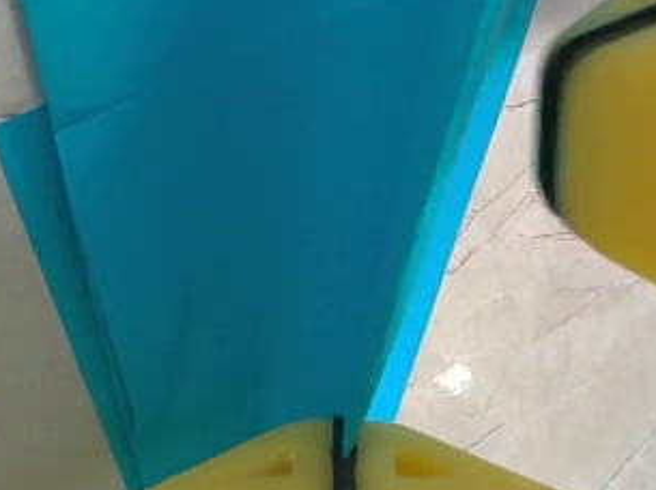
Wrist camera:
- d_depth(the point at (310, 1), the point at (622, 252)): 1.2 inches.
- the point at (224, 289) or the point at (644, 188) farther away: The point at (224, 289).
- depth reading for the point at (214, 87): 3.6 inches.
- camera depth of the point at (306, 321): 4.1 inches.
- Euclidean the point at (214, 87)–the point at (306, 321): 1.2 inches.
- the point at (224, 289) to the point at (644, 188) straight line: 2.0 inches.
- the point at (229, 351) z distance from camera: 4.0 inches.
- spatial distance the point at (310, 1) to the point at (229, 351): 1.6 inches.
